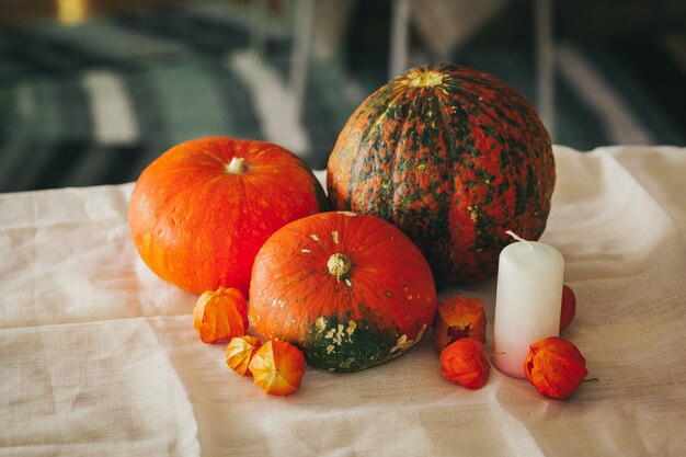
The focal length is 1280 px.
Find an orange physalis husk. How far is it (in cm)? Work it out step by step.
Position in the image: (555, 367)
Edges: (530, 346), (578, 386)
Apparent size = sqrt((578 - 530)**2 + (386 - 346)**2) = 62 px
Actual size ~ 5.0 cm
Distance from the camera = focal length * actual size / apparent size = 1280 * 5.0 / 62 = 103.2 cm
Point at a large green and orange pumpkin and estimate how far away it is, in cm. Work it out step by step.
Position in the image: (447, 166)
Edges: (346, 124), (548, 212)
Apparent size = sqrt((548 - 346)**2 + (212 - 124)**2) = 220 px
Actual size ~ 19.7 cm
Distance from the camera = focal length * actual size / apparent size = 1280 * 19.7 / 220 = 114.6 cm
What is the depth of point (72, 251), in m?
1.269
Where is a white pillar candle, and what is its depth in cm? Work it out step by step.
Position in the image: (525, 301)
Edges: (511, 375), (538, 242)
Apparent size = sqrt((538 - 511)**2 + (375 - 242)**2) = 136 px
Actual size ~ 11.2 cm
Distance from the camera = focal length * actual size / apparent size = 1280 * 11.2 / 136 = 105.4 cm
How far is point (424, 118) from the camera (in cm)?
114.4
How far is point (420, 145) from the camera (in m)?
1.136
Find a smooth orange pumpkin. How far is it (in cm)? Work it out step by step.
Position in the image: (216, 209)
Edges: (137, 247), (308, 168)
Apparent size = sqrt((308 - 137)**2 + (247 - 168)**2) = 188 px
Actual size ~ 17.1 cm
Distance from the camera = focal length * actual size / apparent size = 1280 * 17.1 / 188 = 116.4 cm
